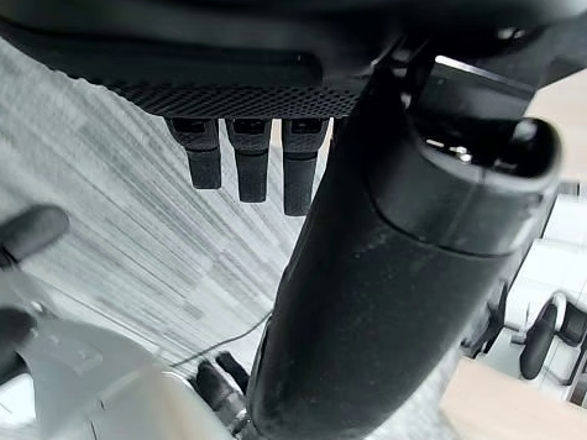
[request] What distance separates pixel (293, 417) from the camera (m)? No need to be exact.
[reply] 0.08m
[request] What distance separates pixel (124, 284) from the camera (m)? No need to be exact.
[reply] 0.71m
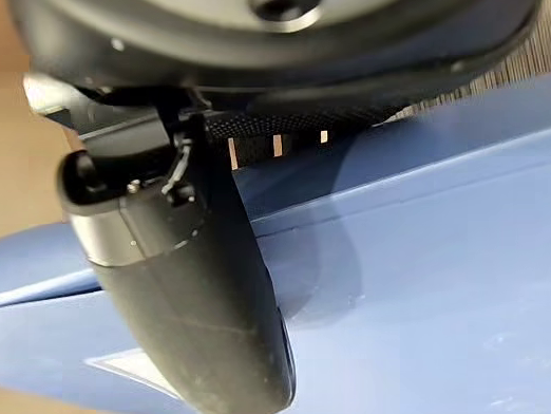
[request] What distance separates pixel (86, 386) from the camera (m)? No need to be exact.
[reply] 0.11m
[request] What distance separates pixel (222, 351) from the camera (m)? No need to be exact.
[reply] 0.07m
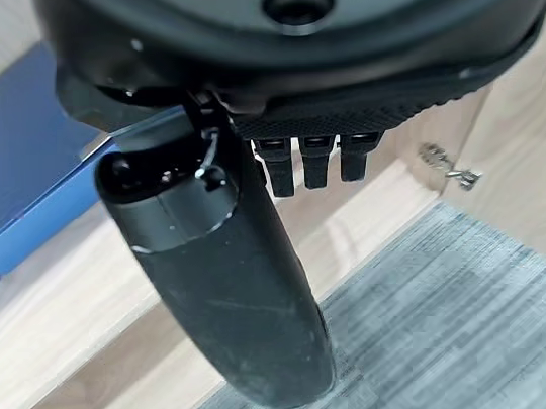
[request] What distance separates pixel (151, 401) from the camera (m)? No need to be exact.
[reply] 0.57m
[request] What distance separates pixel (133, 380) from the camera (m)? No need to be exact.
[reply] 0.59m
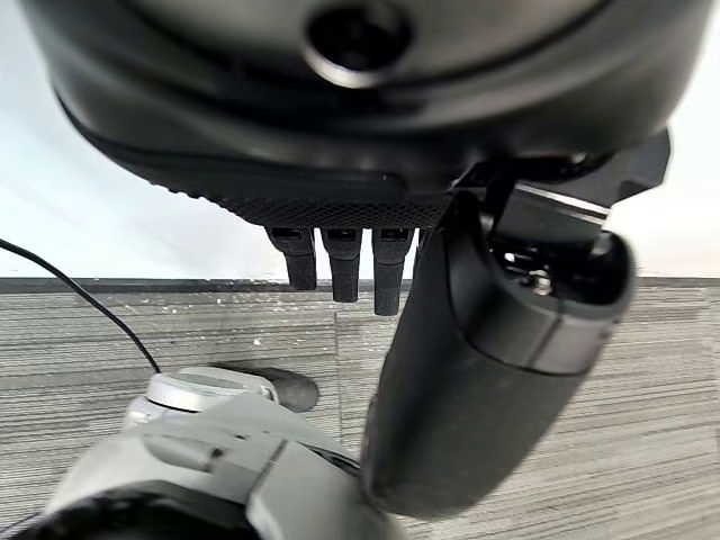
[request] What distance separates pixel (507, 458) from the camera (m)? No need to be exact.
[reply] 0.07m
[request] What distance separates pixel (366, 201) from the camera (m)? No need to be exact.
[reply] 0.07m
